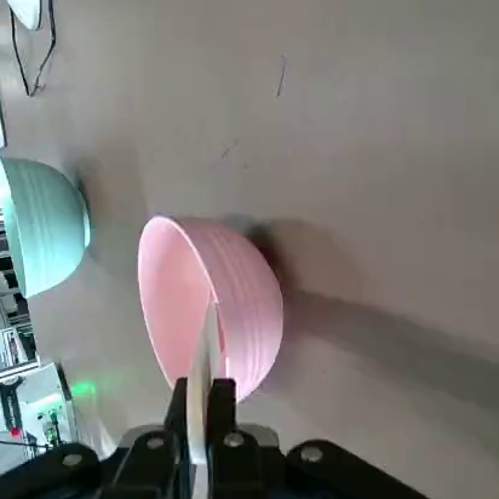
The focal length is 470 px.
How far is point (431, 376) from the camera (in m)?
0.19
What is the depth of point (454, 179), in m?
0.17
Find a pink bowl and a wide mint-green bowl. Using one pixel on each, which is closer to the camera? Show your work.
Pink bowl: pixel (211, 274), depth ~ 22.6 cm
Wide mint-green bowl: pixel (44, 210), depth ~ 58.1 cm
Comparison: 22.6 < 58.1
Answer: pink bowl
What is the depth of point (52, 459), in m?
0.10
